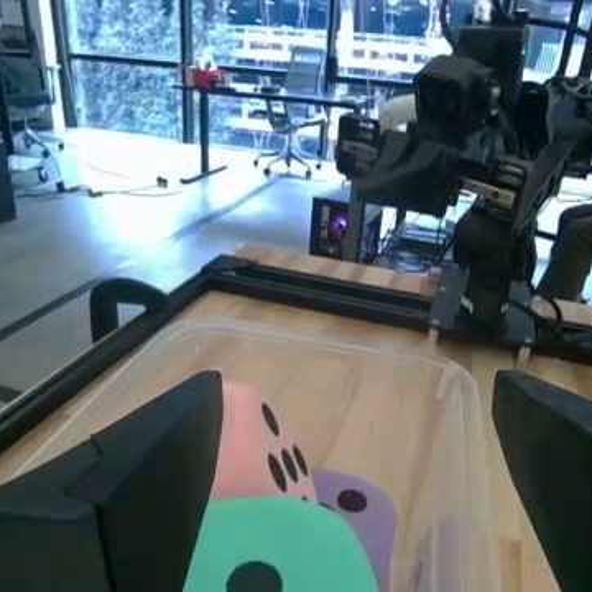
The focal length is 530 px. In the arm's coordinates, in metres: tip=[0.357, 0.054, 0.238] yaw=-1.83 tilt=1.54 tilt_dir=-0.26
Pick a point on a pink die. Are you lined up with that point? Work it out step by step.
Pink die: pixel (260, 466)
Spot straight below the gripper: below the picture
Gap right in the picture ≈ -0.028 m
Gap up in the picture ≈ 0.077 m
Picture right, in the arm's axes = (cos(yaw), sin(yaw)) = (cos(-1.83), sin(-1.83)) = (-0.256, -0.967)
Picture up, in the arm's axes = (-sin(yaw), cos(yaw)) = (0.967, -0.256)
Move = gap right × picture right + gap up × picture up = -0.028 × (-0.256, -0.967) + 0.077 × (0.967, -0.256) = (0.082, 0.007) m
Goal = tip + move = (0.357, 0.054) + (0.082, 0.007) = (0.439, 0.061) m
Distance to move = √(0.082² + 0.007²) = 0.082 m
Lined up (within 0.02 m)? 0.082 ≥ 0.02, so no
